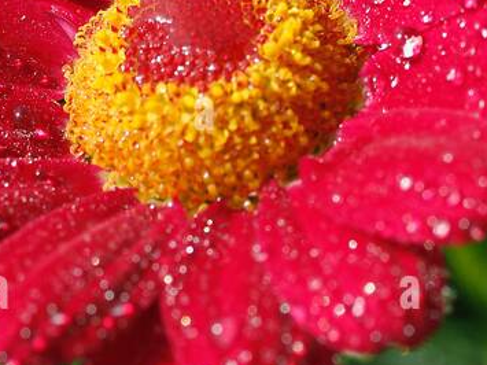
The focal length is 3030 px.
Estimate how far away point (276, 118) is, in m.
0.21
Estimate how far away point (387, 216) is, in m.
0.19
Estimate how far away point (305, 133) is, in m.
0.21
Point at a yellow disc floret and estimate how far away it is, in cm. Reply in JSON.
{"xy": [211, 81], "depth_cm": 20.8}
